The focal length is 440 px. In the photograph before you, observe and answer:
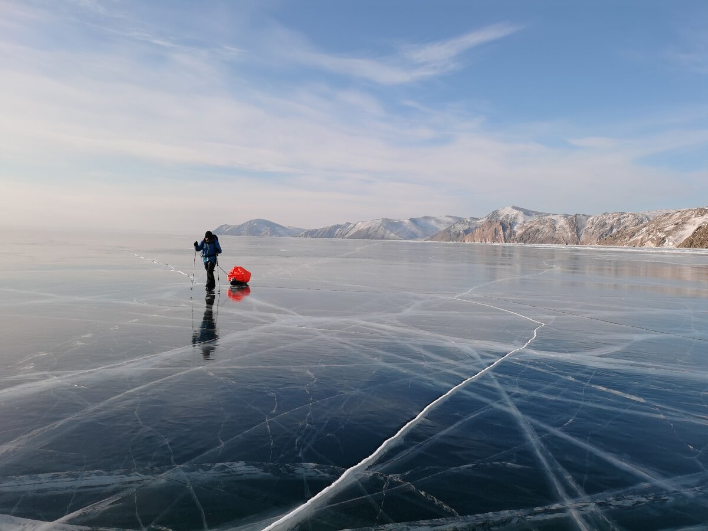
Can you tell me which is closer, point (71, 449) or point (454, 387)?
point (71, 449)

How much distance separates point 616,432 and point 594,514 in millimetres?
2055

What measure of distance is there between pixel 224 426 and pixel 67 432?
6.18ft

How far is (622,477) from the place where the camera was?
4703 mm

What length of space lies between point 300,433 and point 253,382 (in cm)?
214

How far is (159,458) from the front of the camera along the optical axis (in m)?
4.80

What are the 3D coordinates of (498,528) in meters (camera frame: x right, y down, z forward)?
(1.26, 2.30, 3.81)

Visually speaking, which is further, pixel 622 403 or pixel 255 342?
pixel 255 342

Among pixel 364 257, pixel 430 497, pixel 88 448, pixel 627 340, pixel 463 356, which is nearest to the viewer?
pixel 430 497

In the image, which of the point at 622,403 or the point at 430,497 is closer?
the point at 430,497

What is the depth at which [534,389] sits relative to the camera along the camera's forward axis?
7.27m

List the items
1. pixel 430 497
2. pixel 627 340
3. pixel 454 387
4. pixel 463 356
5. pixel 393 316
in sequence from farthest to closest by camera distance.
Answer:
pixel 393 316
pixel 627 340
pixel 463 356
pixel 454 387
pixel 430 497

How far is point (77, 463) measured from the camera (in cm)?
466

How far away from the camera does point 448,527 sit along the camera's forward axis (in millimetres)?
3791

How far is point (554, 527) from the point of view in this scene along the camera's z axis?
152 inches

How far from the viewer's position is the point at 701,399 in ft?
22.8

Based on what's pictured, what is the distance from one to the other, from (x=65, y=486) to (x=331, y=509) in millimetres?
2624

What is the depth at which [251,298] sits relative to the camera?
1723 centimetres

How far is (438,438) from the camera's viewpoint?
5461mm

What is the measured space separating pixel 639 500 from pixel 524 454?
3.79 ft

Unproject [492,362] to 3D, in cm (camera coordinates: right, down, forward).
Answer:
(282, 198, 888)

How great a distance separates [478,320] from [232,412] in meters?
9.19

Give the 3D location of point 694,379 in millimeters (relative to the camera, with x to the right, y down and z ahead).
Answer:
(6223, 2078, 7973)
